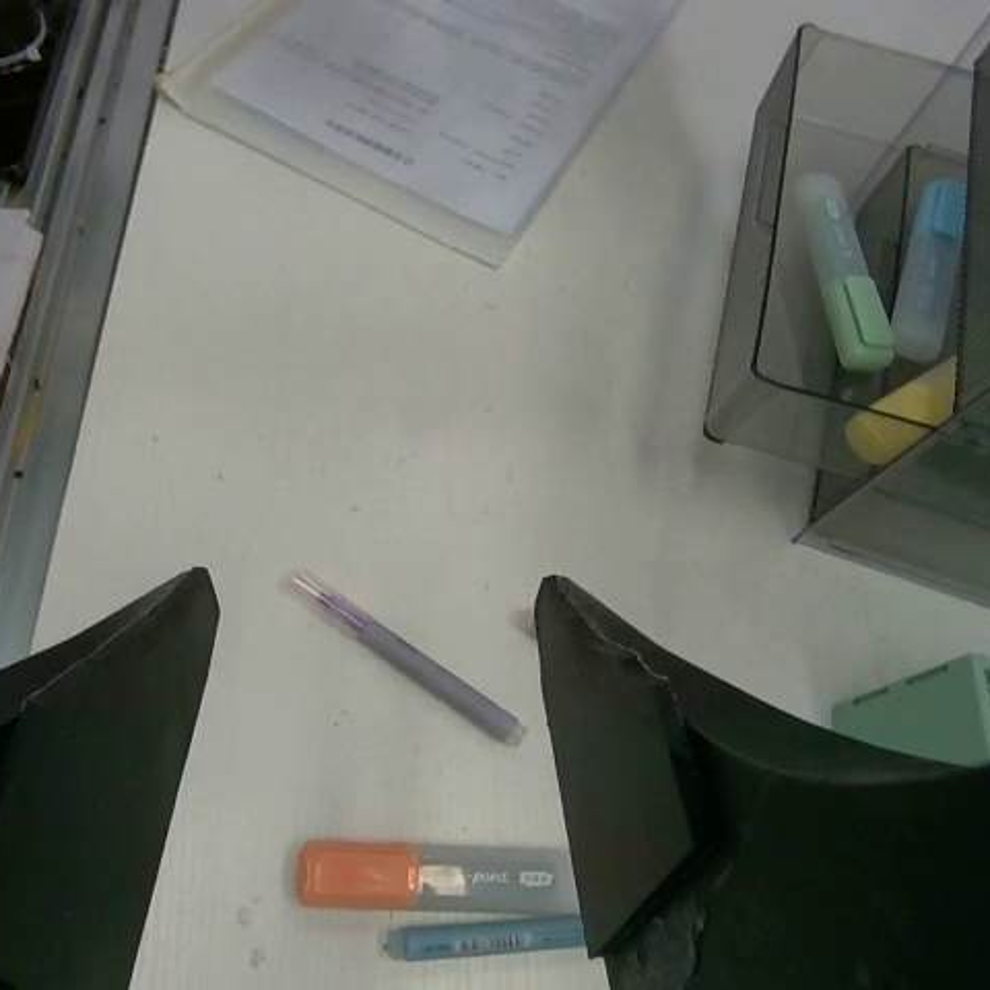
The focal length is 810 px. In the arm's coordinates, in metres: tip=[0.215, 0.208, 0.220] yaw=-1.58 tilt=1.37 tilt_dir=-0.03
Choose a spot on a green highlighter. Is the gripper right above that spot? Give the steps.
Green highlighter: pixel (856, 318)
Going straight down, the gripper lands at: (327, 779)
Error right in the picture ≈ 0.230 m
Error up in the picture ≈ 0.197 m
Picture right, in the arm's axes = (cos(yaw), sin(yaw)) = (cos(-1.58), sin(-1.58)) = (-0.009, -1.000)
Picture up, in the arm's axes = (-sin(yaw), cos(yaw)) = (1.000, -0.009)
Move = error right × picture right + error up × picture up = 0.230 × (-0.009, -1.000) + 0.197 × (1.000, -0.009) = (0.195, -0.232) m
Goal = tip + move = (0.215, 0.208) + (0.195, -0.232) = (0.410, -0.024) m
Length of the move = √(0.195² + (-0.232)²) = 0.303 m
Lined up (within 0.02 m)? 0.303 ≥ 0.02, so no
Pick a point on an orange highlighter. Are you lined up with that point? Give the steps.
Orange highlighter: pixel (339, 875)
Going straight down, the gripper lands at: (327, 779)
Error right in the picture ≈ 0.005 m
Error up in the picture ≈ -0.036 m
Picture right, in the arm's axes = (cos(yaw), sin(yaw)) = (cos(-1.58), sin(-1.58)) = (-0.009, -1.000)
Picture up, in the arm's axes = (-sin(yaw), cos(yaw)) = (1.000, -0.009)
Move = error right × picture right + error up × picture up = 0.005 × (-0.009, -1.000) + (-0.036) × (1.000, -0.009) = (-0.036, -0.005) m
Goal = tip + move = (0.215, 0.208) + (-0.036, -0.005) = (0.179, 0.203) m
Length of the move = √((-0.036)² + (-0.005)²) = 0.036 m
Lined up (within 0.02 m)? 0.036 ≥ 0.02, so no
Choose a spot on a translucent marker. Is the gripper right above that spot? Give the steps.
Translucent marker: pixel (339, 609)
Going straight down, the gripper lands at: (327, 779)
Error right in the picture ≈ 0.001 m
Error up in the picture ≈ 0.072 m
Picture right, in the arm's axes = (cos(yaw), sin(yaw)) = (cos(-1.58), sin(-1.58)) = (-0.009, -1.000)
Picture up, in the arm's axes = (-sin(yaw), cos(yaw)) = (1.000, -0.009)
Move = error right × picture right + error up × picture up = 0.001 × (-0.009, -1.000) + 0.072 × (1.000, -0.009) = (0.072, -0.002) m
Goal = tip + move = (0.215, 0.208) + (0.072, -0.002) = (0.287, 0.206) m
Length of the move = √(0.072² + (-0.002)²) = 0.072 m
Lined up (within 0.02 m)? 0.072 ≥ 0.02, so no
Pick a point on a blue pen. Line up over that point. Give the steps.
Blue pen: pixel (421, 943)
Going straight down, the gripper lands at: (327, 779)
Error right in the picture ≈ 0.038 m
Error up in the picture ≈ -0.059 m
Picture right, in the arm's axes = (cos(yaw), sin(yaw)) = (cos(-1.58), sin(-1.58)) = (-0.009, -1.000)
Picture up, in the arm's axes = (-sin(yaw), cos(yaw)) = (1.000, -0.009)
Move = error right × picture right + error up × picture up = 0.038 × (-0.009, -1.000) + (-0.059) × (1.000, -0.009) = (-0.059, -0.037) m
Goal = tip + move = (0.215, 0.208) + (-0.059, -0.037) = (0.156, 0.171) m
Length of the move = √((-0.059)² + (-0.037)²) = 0.070 m
Lined up before moving (within 0.02 m)? 0.070 ≥ 0.02, so no
